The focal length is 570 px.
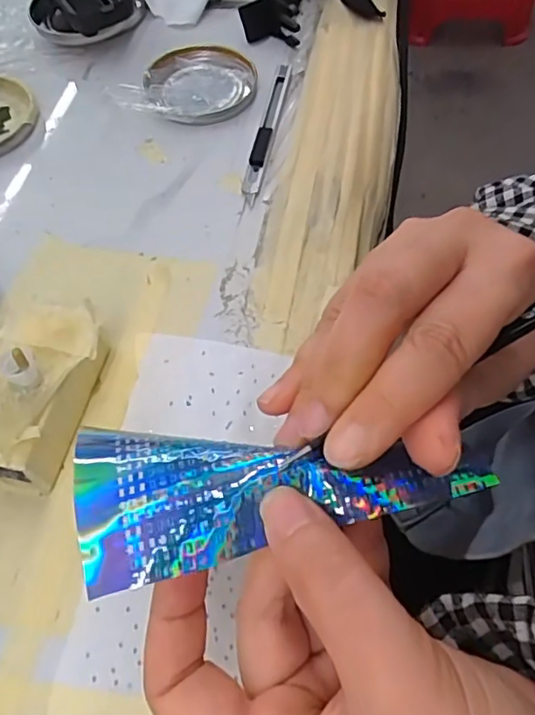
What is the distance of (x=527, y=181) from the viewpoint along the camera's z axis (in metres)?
0.315

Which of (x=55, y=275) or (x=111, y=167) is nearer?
(x=55, y=275)

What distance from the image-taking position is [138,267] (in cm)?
32.1

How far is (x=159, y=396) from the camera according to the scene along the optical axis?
283mm

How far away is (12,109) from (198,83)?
133mm

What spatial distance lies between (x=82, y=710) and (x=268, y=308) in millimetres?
193

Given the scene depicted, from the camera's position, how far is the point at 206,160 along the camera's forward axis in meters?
0.366

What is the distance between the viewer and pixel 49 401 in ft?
0.817

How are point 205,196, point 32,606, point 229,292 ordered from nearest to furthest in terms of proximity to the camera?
point 32,606 → point 229,292 → point 205,196

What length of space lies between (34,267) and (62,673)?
0.203 metres

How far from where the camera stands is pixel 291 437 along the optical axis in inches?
7.11

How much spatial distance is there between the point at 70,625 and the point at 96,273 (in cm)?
17.8

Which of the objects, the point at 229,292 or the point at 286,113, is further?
the point at 286,113

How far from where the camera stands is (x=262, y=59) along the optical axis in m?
0.417

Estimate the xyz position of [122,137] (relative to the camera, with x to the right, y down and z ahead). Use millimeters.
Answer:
(-96, -146, 369)

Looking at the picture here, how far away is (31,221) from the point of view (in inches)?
13.61

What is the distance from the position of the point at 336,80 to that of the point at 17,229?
23.9 centimetres

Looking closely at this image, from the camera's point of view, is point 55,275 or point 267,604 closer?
point 267,604

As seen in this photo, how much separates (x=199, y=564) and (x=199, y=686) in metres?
0.034

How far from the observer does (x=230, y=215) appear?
1.166 feet

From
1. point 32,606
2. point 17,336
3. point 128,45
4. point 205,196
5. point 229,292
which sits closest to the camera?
point 32,606

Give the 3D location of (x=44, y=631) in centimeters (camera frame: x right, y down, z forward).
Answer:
(-9.0, 10.9, 23.6)

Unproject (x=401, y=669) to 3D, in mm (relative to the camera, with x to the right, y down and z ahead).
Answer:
(30, 69, 131)
